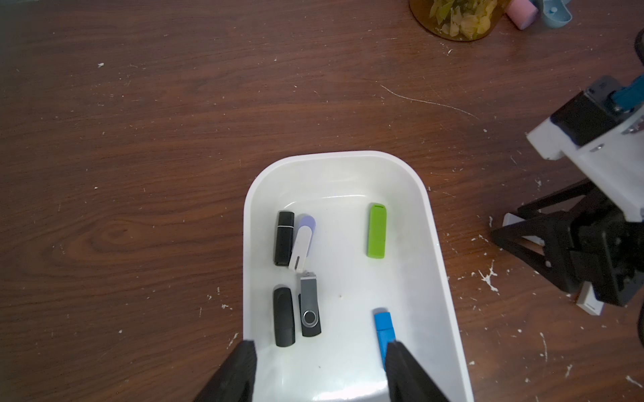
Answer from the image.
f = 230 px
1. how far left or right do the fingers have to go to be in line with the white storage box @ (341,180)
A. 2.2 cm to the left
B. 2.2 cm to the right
B
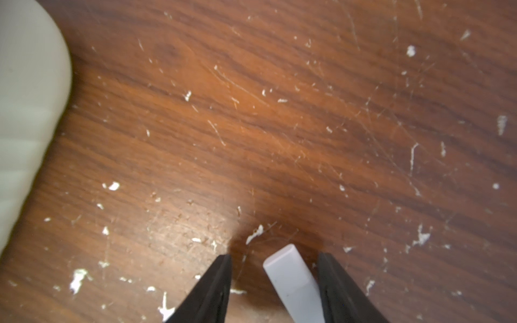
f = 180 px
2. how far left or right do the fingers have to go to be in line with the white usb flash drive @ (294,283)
1.1 cm to the right.
